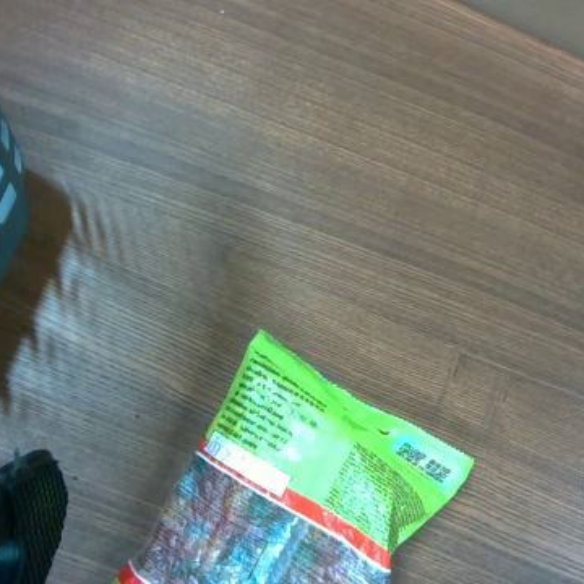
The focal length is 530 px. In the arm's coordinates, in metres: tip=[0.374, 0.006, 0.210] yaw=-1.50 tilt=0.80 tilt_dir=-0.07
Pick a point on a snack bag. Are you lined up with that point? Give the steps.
Snack bag: pixel (318, 479)
Where the gripper would land if lowered vertically: (272, 476)
Error right in the picture ≈ 0.024 m
Error up in the picture ≈ -0.002 m
Picture right, in the arm's axes = (cos(yaw), sin(yaw)) = (cos(-1.50), sin(-1.50)) = (0.071, -0.997)
Picture up, in the arm's axes = (-sin(yaw), cos(yaw)) = (0.997, 0.071)
Move = error right × picture right + error up × picture up = 0.024 × (0.071, -0.997) + (-0.002) × (0.997, 0.071) = (0.000, -0.024) m
Goal = tip + move = (0.374, 0.006) + (0.000, -0.024) = (0.374, -0.018) m
Distance to move = √(0.000² + (-0.024)²) = 0.024 m
Lined up (within 0.02 m)? 0.024 ≥ 0.02, so no
